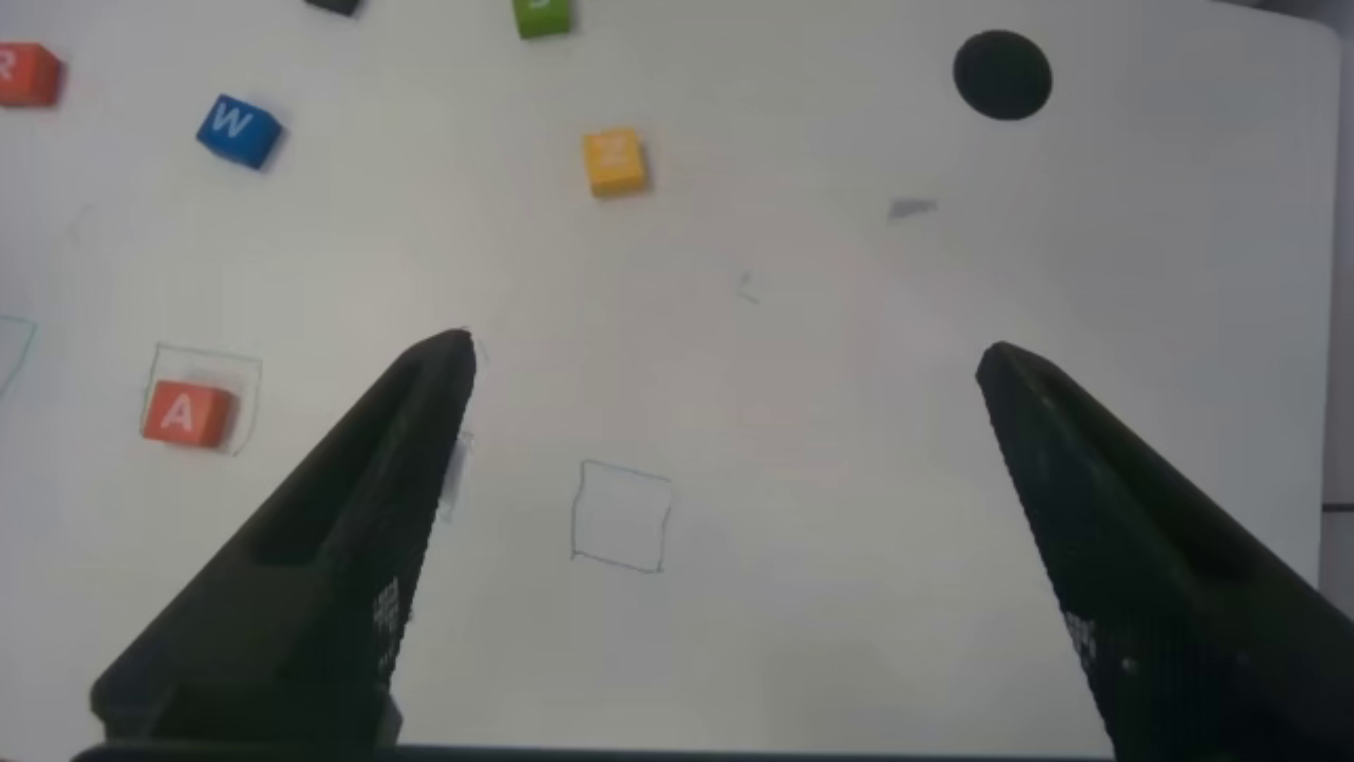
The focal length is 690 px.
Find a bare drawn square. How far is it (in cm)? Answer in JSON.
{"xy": [623, 504], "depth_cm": 35.2}
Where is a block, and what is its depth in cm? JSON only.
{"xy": [242, 130], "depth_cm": 36.4}
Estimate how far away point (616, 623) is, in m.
0.34
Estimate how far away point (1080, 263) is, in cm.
38.3
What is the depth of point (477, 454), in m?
0.35
